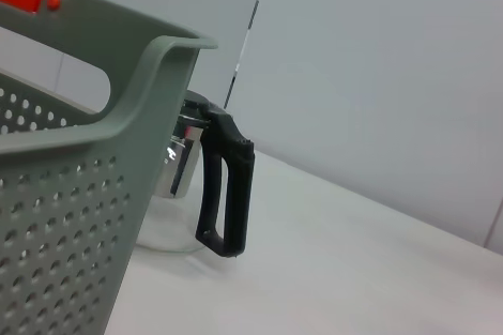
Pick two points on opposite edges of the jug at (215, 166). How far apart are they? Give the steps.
True size ≈ 11.9 cm
Edges: (188, 251), (231, 117)
Apparent size = √((231 - 188)² + (251 - 117)²) = 141 px
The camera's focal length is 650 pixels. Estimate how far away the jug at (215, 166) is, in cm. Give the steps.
Depth = focal length · true size / apparent size = 650 · 11.9 / 141 = 54.9 cm
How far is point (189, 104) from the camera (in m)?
0.512
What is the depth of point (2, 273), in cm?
22.3
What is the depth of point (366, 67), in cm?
87.5
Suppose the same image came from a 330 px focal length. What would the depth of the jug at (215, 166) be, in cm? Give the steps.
Depth = focal length · true size / apparent size = 330 · 11.9 / 141 = 27.9 cm
